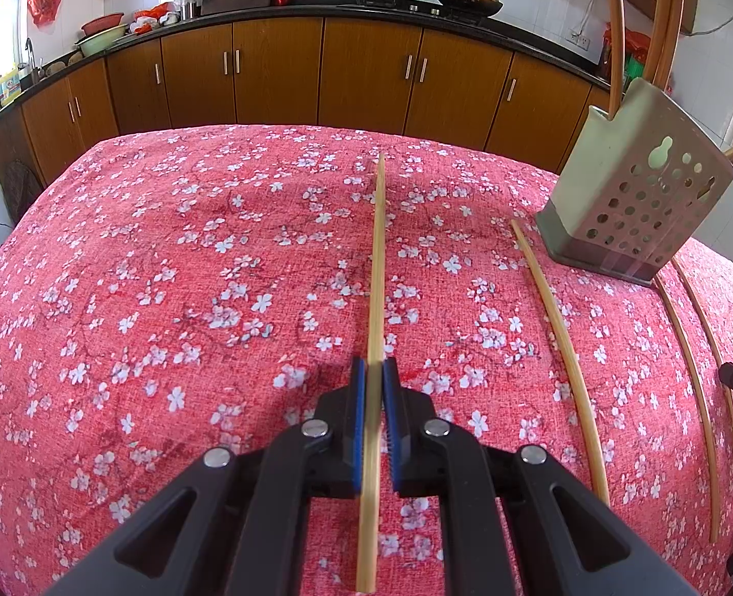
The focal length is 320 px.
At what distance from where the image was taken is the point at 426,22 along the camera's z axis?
0.841 metres

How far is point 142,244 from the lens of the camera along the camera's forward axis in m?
0.159

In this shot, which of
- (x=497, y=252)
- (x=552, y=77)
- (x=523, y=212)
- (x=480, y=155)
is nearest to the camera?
(x=497, y=252)

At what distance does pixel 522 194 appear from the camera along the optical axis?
0.792ft

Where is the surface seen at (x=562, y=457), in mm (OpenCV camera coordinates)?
(91, 75, 112)

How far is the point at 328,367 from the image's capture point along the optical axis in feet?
0.429

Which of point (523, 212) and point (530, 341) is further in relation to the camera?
point (523, 212)

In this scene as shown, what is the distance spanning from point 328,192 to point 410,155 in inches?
3.86

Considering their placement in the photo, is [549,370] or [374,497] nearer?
[374,497]

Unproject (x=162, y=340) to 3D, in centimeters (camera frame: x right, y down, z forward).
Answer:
(-9.6, 2.0, 12.6)

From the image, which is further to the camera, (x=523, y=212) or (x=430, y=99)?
(x=430, y=99)

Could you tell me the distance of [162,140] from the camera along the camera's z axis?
245 millimetres

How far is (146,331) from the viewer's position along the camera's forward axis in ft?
0.416

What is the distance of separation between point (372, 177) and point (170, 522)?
0.233 m

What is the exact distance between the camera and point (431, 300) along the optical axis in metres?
0.160

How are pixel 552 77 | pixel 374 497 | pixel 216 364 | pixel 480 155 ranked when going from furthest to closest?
1. pixel 552 77
2. pixel 480 155
3. pixel 216 364
4. pixel 374 497

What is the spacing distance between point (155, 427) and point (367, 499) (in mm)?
90

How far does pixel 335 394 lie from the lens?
9.7 cm

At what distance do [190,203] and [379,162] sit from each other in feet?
0.485

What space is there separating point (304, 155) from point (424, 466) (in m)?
0.240

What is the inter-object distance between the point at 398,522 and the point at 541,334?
0.395 ft

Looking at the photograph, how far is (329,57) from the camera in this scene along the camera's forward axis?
98.0 centimetres

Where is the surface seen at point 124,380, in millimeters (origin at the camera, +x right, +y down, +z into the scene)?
(-111, 38, 109)
